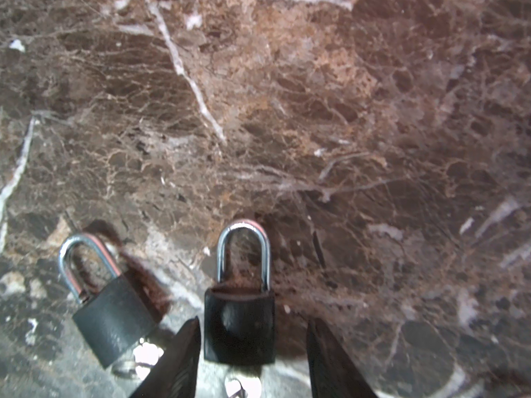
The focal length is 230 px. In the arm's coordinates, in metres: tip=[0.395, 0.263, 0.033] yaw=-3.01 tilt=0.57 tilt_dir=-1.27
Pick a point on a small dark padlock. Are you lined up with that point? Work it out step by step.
Small dark padlock: at (239, 309)
Where the gripper would land: (249, 329)
Error right in the image: about -0.005 m
Error up in the image: about 0.007 m
Image right, in the arm's axes = (cos(yaw), sin(yaw)) = (cos(-3.01), sin(-3.01)) = (-0.991, -0.131)
Image up, in the arm's axes = (-sin(yaw), cos(yaw)) = (0.131, -0.991)
Move = error right * image right + error up * image up = -0.005 * (-0.991, -0.131) + 0.007 * (0.131, -0.991) = (0.006, -0.006) m
New position = tip + move = (0.395, 0.263) + (0.006, -0.006) = (0.401, 0.257) m
Length of the move = sqrt(0.006^2 + (-0.006)^2) = 0.008 m
Lined up (within 0.02 m)? 0.008 < 0.02, so yes
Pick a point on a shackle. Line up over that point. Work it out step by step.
Shackle: at (244, 223)
Where the gripper would land: (249, 329)
Error right in the image: about -0.004 m
Error up in the image: about 0.041 m
Image right, in the arm's axes = (cos(yaw), sin(yaw)) = (cos(-3.01), sin(-3.01)) = (-0.991, -0.131)
Image up, in the arm's axes = (-sin(yaw), cos(yaw)) = (0.131, -0.991)
Move = error right * image right + error up * image up = -0.004 * (-0.991, -0.131) + 0.041 * (0.131, -0.991) = (0.009, -0.040) m
New position = tip + move = (0.395, 0.263) + (0.009, -0.040) = (0.404, 0.223) m
Length of the move = sqrt(0.009^2 + (-0.040)^2) = 0.041 m
Lined up to begin with (within 0.02 m)? 0.041 >= 0.02, so no
